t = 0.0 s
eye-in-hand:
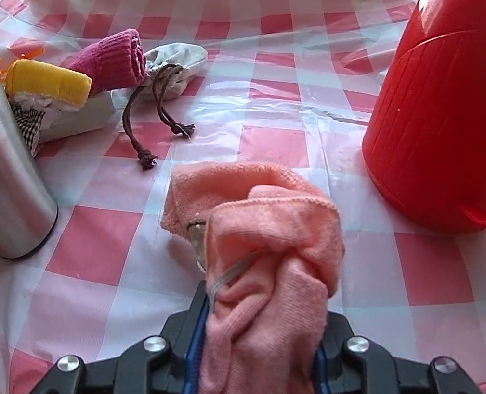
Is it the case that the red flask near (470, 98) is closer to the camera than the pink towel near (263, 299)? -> no
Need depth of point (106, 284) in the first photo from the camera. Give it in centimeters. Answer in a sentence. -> I'd estimate 15.0 centimetres.
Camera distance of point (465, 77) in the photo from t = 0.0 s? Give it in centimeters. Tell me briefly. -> Approximately 11.5 centimetres.
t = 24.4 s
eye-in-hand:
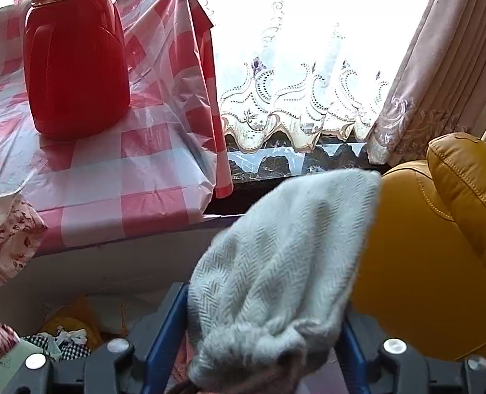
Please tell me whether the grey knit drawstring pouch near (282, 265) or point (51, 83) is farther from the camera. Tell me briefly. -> Point (51, 83), by depth.
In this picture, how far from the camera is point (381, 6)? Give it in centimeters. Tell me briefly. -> Around 73.2 centimetres.
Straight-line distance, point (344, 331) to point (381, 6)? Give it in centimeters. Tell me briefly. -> Somewhere around 101.2 centimetres.
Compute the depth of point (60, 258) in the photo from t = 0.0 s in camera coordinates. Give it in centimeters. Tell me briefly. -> Around 16.1 centimetres.
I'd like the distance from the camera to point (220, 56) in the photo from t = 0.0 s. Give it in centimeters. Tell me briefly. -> 39.2 centimetres from the camera.
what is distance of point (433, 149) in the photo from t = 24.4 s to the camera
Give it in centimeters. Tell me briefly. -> Roughly 37.4 centimetres from the viewpoint.
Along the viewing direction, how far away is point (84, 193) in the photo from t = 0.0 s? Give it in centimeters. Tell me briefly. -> Around 19.9 centimetres.
